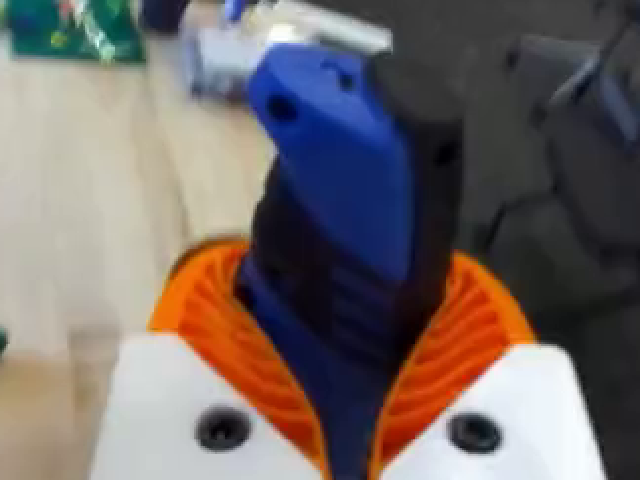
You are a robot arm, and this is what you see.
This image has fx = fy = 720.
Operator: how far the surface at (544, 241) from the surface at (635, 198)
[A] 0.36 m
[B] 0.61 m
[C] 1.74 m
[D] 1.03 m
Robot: B
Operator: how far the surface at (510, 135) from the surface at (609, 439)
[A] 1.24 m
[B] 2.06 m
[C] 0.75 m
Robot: A
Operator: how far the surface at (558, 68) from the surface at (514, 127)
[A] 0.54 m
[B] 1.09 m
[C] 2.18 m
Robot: A
